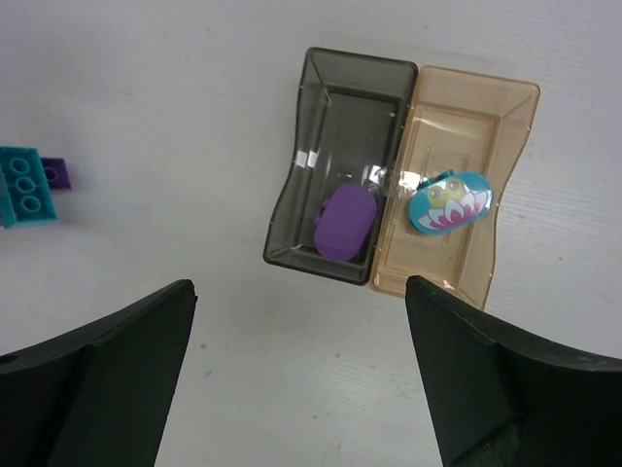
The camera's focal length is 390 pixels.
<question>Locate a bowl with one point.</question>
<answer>bowl not found</answer>
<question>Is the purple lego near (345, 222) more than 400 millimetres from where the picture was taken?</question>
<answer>no</answer>
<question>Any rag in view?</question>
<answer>no</answer>
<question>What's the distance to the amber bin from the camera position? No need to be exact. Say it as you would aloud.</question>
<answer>three hundred fifteen millimetres</answer>
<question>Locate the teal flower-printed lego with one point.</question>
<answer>(449, 201)</answer>
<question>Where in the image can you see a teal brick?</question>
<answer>(21, 186)</answer>
